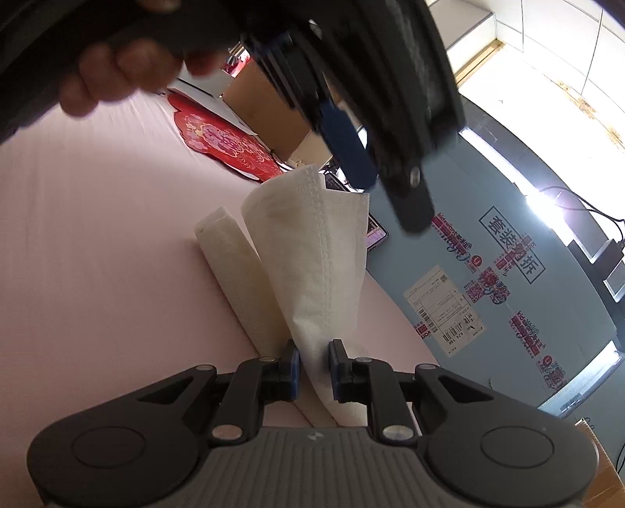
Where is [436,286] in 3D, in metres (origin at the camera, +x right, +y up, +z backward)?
(0.194, -0.015, -0.433)

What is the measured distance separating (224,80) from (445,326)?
76.2cm

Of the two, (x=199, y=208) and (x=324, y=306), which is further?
(x=199, y=208)

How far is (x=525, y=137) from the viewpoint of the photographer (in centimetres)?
174.7

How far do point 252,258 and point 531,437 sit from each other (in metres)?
0.154

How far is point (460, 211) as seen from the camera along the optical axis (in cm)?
41.5

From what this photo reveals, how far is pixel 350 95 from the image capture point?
2.94 inches

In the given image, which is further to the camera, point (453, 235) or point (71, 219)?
point (453, 235)

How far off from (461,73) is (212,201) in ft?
8.476

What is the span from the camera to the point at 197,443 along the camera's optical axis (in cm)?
5.0

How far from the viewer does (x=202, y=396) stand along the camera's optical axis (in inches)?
2.97

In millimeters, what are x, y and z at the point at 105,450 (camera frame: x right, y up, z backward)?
(-43, -36, -40)

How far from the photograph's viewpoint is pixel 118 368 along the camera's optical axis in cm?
10.1

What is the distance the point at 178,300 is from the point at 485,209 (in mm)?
439

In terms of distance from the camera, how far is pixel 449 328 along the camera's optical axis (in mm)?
419

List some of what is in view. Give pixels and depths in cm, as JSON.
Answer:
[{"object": "pink table", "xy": [98, 234], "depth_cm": 13.6}, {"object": "blue box", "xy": [507, 273], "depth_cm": 37.7}]

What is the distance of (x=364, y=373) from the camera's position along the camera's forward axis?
96mm

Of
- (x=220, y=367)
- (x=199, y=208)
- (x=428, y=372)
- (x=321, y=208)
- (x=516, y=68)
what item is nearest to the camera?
(x=428, y=372)
